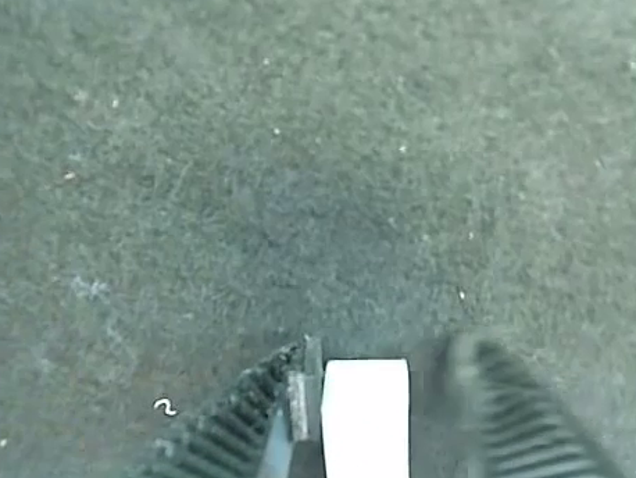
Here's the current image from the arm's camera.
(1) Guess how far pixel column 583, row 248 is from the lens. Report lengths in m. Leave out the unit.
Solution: 0.130
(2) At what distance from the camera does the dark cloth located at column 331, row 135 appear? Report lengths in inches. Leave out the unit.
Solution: 5.1
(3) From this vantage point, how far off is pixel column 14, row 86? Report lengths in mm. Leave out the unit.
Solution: 132
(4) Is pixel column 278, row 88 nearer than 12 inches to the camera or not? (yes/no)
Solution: Yes
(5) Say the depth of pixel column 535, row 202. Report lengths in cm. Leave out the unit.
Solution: 12.8
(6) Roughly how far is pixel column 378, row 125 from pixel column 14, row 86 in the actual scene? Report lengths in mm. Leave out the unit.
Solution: 73
